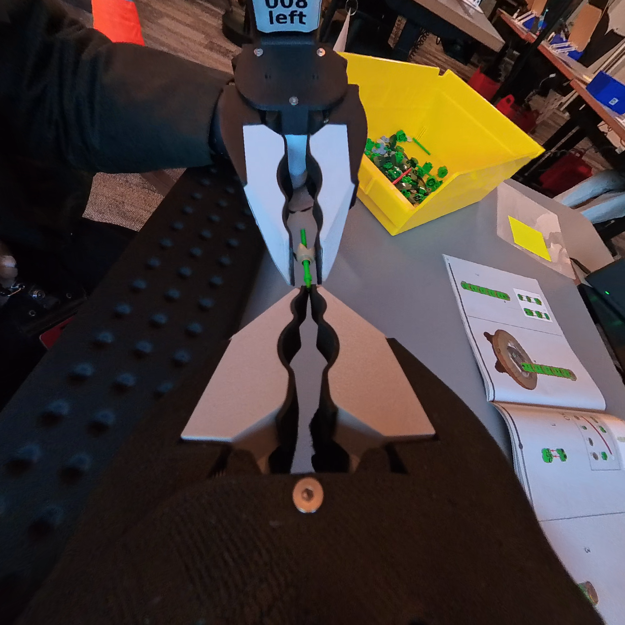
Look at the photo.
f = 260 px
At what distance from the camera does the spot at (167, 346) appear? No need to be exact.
Approximately 7 inches.
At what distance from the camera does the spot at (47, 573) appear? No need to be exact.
Approximately 4 inches.
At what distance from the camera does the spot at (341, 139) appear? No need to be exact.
Approximately 7 inches.
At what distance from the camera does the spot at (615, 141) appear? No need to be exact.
Approximately 75 inches.
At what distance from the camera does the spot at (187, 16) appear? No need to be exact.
Approximately 78 inches.
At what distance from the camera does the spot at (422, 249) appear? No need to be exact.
Approximately 14 inches.
